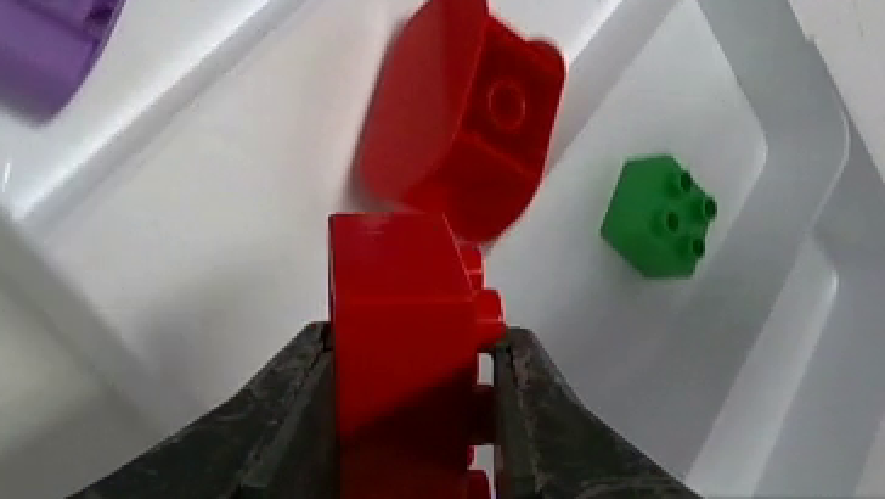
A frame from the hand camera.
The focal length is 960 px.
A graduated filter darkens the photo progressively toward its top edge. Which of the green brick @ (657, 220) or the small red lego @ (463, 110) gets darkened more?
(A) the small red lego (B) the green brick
A
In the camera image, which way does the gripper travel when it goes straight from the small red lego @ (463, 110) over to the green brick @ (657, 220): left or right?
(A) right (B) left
A
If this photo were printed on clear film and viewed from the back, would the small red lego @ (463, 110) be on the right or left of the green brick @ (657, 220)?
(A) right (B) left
A
